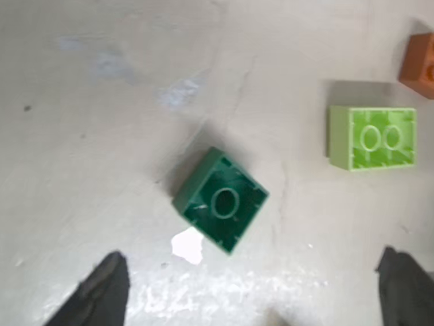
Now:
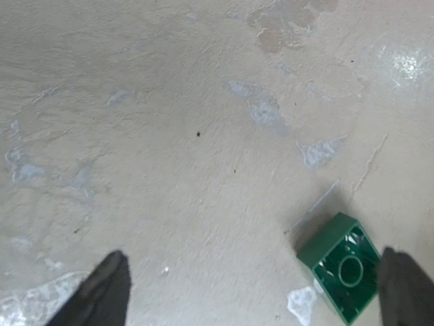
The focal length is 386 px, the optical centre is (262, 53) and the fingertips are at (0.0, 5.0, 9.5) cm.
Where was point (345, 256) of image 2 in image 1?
[217, 189]
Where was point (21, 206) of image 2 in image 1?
out of view
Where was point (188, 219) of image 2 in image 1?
[38, 201]
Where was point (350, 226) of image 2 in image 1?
[217, 159]
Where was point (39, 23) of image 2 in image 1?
out of view
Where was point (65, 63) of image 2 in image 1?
out of view
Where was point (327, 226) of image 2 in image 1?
[201, 163]
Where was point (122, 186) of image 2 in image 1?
out of view
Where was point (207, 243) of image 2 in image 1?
[67, 219]
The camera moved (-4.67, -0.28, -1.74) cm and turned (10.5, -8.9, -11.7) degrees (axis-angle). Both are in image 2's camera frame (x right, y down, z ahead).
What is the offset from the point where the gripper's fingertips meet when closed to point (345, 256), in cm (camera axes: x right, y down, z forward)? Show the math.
In image 1: (217, 189)
Lens distortion: small
Corrected for the turn = (217, 189) rotated by (-10.5, 8.9, 11.7) degrees = (240, 265)
Parallax in x = 240 - 345 = -105 px
Pixels from centre = 240 - 262 = -22 px
Depth = (focal length * move right - pixels from centre * move ahead) / parallax = (386 * (-4.67) - (-22) * (-1.74)) / (-105) = (-1802.62 - 38.28) / (-105) = -1840.9 / (-105) = 17.5 cm
Right of the camera ≈ 3.8 cm
Down from the camera ≈ 8.6 cm
From the fingertips = (right, down, depth) - fingertips = (3.8, 8.6, 17.5) - (0.0, 5.0, 9.5) = (3.8, 3.6, 8.0) cm
Between the fingers? no
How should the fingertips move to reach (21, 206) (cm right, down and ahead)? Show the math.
In image 1: out of view, so can't triangulate
Depth by eye ≈ 16.1 cm
Right of the camera ≈ -10.1 cm
Down from the camera ≈ 6.0 cm
From the fingertips = (right, down, depth) - fingertips = (-10.1, 6.0, 16.1) - (0.0, 5.0, 9.5) = (-10.1, 1.0, 6.6) cm
Between the fingers? no
